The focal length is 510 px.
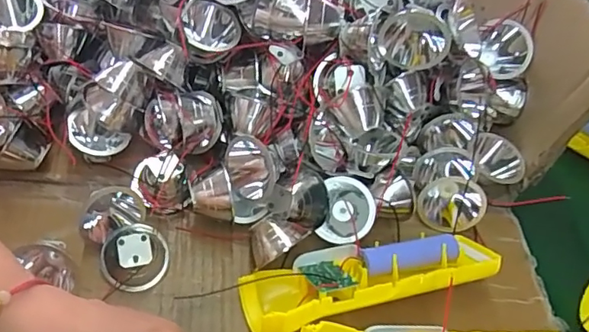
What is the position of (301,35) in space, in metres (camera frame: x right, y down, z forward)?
(0.004, -0.085, 0.340)

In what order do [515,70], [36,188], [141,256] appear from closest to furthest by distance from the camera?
[141,256], [36,188], [515,70]

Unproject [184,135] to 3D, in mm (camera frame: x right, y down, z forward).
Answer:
(-74, -20, 334)

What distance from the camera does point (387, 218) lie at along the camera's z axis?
1.200ft

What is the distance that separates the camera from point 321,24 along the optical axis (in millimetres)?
339

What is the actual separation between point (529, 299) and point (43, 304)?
0.970 ft

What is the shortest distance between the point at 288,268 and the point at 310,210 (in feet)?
0.135

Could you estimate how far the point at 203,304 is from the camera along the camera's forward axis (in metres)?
0.315

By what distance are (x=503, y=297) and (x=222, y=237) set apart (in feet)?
0.614

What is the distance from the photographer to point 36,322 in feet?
0.660

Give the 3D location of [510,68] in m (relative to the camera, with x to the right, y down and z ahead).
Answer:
(0.151, -0.069, 0.383)

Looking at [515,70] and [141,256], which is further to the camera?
[515,70]

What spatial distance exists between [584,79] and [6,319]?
0.346 meters

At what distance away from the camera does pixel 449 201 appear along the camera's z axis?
38.0 cm

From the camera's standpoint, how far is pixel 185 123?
0.332 m

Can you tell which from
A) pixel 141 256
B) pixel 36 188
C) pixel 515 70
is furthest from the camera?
pixel 515 70

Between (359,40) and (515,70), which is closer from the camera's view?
(359,40)

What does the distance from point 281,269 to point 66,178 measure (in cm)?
16.2

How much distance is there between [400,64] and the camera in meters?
0.345

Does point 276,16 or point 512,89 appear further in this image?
point 512,89

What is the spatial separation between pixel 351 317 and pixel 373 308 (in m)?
0.014

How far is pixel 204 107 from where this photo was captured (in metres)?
0.338

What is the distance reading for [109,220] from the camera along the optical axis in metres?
0.320
